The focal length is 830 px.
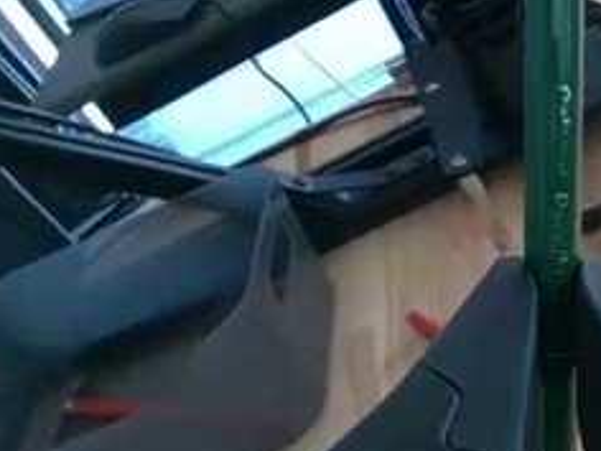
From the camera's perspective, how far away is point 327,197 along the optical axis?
0.508 meters

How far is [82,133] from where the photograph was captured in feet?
1.646

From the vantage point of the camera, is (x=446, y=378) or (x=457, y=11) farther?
(x=457, y=11)

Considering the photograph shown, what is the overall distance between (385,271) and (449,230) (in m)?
0.043

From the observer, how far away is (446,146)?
0.486 m

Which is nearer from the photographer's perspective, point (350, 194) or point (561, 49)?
point (561, 49)

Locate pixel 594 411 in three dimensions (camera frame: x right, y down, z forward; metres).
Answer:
(0.030, 0.019, 0.081)

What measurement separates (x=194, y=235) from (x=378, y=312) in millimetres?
123

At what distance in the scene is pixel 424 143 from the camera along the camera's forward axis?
0.531 m

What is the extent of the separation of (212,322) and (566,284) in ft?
1.417

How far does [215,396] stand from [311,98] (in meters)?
0.366

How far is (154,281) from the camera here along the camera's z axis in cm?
52.6

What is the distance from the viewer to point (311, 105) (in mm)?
687

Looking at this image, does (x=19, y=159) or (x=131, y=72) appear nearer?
(x=19, y=159)

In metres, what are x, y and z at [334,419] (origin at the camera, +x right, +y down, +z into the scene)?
(0.018, 0.092, 0.408)

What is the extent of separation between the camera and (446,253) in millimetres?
457

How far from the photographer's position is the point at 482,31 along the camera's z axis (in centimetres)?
45.7

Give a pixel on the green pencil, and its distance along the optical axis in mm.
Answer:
[553, 77], 96 mm
